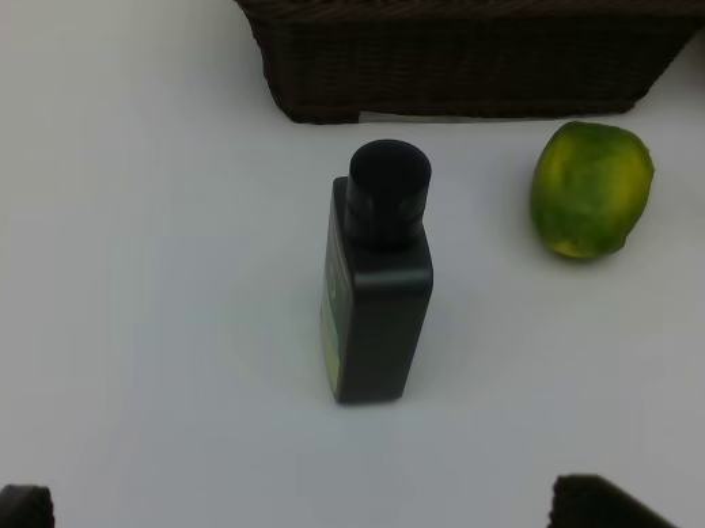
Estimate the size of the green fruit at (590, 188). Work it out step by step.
Physical size: about 7.8 cm
Opposite edges: (575, 258), (604, 125)
Size in pixels = sqrt((604 - 575)^2 + (258 - 125)^2) = 136 px
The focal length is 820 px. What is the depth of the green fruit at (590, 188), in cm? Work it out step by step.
Depth = focal length * physical size / size in pixels = 820 * 7.8 / 136 = 47.0 cm
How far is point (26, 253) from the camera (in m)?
0.466
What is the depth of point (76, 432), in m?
0.401
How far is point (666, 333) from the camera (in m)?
0.441
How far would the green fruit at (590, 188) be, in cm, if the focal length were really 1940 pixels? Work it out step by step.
Depth = focal length * physical size / size in pixels = 1940 * 7.8 / 136 = 111.3 cm
